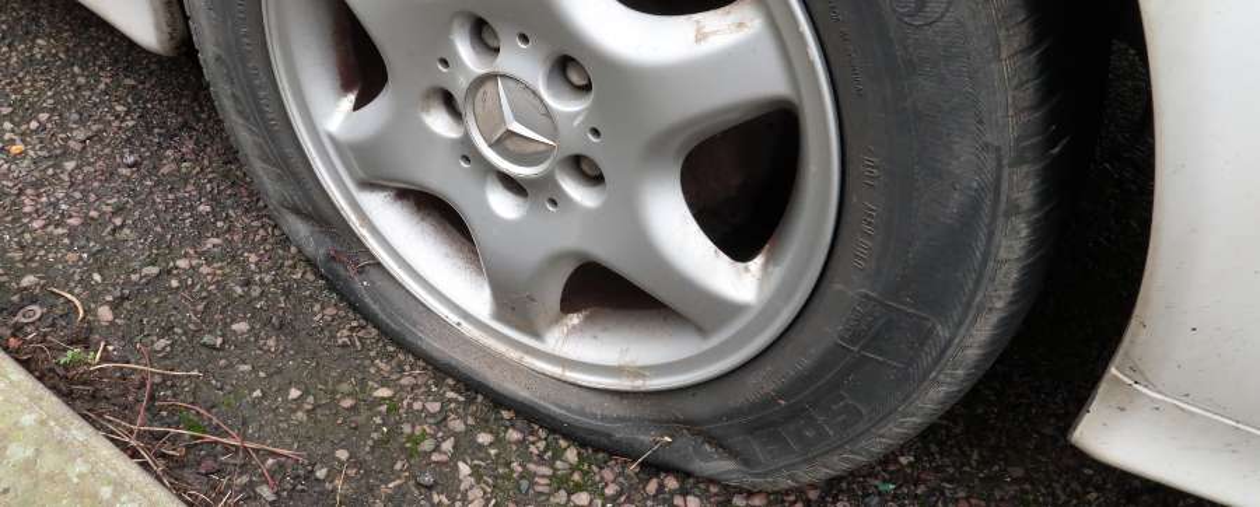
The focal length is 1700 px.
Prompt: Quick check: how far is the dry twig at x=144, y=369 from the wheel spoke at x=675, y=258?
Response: 46.0 cm

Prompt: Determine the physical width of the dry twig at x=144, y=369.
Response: 0.3 cm

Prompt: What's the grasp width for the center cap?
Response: 7.3 cm

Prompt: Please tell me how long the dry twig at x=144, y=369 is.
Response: 8.7 cm

